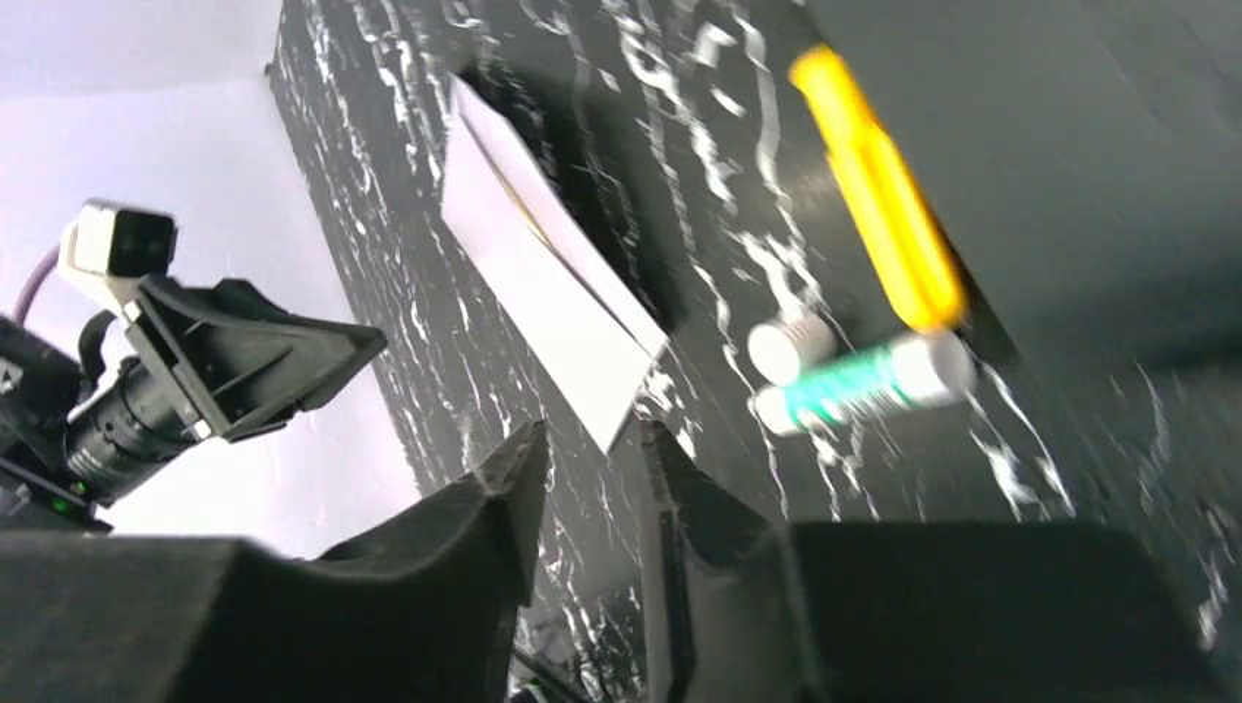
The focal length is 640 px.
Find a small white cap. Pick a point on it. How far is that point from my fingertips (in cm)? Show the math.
Where the fingertips would meet: pixel (588, 433), depth: about 14.9 cm
Small white cap: pixel (791, 344), depth: about 21.5 cm
Forward = object depth - fingertip depth = 21.5 - 14.9 = 6.6 cm
Right of the fingertips: about 6.5 cm
Down from the fingertips: about -2.2 cm
Distance = sqrt(forward^2 + right^2 + down^2) = sqrt(6.6^2 + 6.5^2 + (-2.2)^2) = 9.5 cm
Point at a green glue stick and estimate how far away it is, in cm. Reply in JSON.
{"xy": [911, 374], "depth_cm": 17.8}
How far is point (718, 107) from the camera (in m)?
0.228
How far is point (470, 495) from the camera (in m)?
0.095
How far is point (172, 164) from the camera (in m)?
0.763
